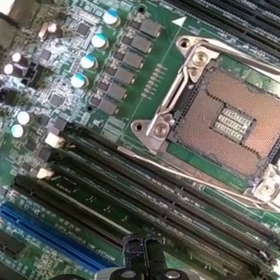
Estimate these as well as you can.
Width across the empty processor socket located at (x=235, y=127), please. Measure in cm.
6.0 centimetres

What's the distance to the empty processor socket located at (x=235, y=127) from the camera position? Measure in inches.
7.8 inches

